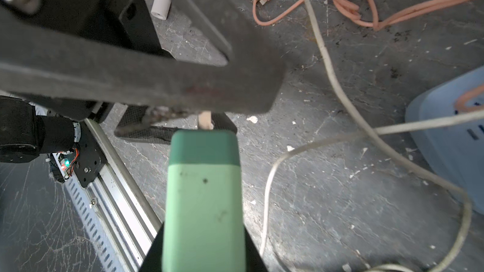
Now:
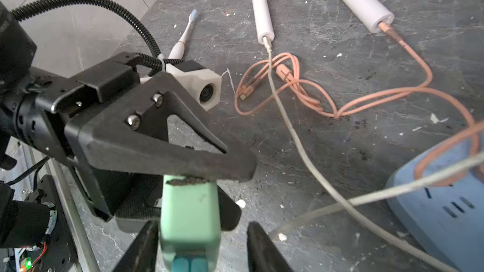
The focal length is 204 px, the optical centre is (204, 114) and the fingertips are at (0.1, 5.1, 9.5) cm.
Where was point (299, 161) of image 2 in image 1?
[322, 79]
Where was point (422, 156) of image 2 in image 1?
[468, 81]
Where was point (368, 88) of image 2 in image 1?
out of view
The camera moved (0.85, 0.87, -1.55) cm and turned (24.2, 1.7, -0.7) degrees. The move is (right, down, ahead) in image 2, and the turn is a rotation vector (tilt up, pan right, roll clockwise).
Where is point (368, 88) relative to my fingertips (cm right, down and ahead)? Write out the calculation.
In image 1: out of view, so can't triangulate
Estimated depth ~ 23.2 cm
Right of the camera ~ 18.7 cm
Down from the camera ~ -2.8 cm
Offset = (right, down, depth) - fingertips = (18.7, -2.8, 23.2) - (0.1, 5.1, 9.5) = (18.6, -7.9, 13.7) cm
If I closed now, would that point be between the fingertips? no
